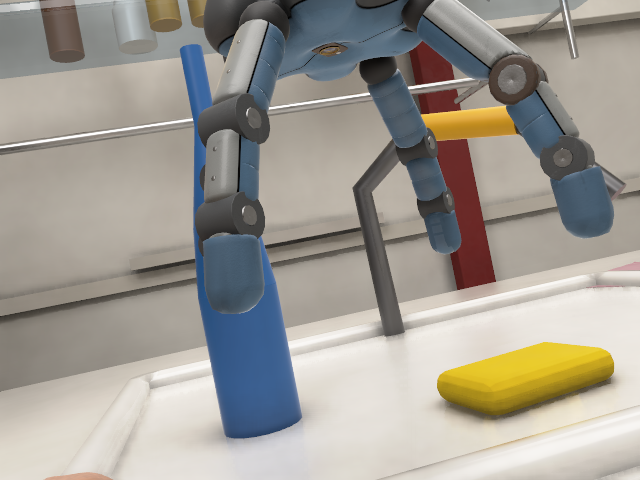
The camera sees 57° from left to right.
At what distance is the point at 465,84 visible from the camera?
4.456 feet

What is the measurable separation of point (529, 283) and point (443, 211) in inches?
36.80

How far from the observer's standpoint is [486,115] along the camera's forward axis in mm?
784

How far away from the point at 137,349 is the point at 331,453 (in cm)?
127.8

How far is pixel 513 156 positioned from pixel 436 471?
1.674 metres

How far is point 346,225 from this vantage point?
165.3 cm

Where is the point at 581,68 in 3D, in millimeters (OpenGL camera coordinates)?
(840, 551, -1901)

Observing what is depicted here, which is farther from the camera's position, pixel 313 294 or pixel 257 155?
pixel 313 294

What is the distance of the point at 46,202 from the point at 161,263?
0.345m

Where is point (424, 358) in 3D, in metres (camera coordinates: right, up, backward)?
(0.117, -0.133, -0.663)

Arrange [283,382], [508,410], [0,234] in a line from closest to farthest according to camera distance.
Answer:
[508,410] → [283,382] → [0,234]

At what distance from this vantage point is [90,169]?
1.585m

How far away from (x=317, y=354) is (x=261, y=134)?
0.622 m

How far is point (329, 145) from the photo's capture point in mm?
1720

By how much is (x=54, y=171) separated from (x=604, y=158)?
165.0 cm

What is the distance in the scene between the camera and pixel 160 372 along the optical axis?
827 millimetres

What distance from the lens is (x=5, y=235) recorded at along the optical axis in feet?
5.032

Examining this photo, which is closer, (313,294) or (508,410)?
(508,410)

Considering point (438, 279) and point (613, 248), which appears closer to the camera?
point (438, 279)

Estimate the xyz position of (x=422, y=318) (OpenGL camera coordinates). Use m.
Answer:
(0.156, -0.119, -0.900)

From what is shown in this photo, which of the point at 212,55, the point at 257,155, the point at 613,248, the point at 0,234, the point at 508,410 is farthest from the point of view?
the point at 613,248

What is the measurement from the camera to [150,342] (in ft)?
5.210

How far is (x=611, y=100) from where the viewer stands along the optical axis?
6.283 feet
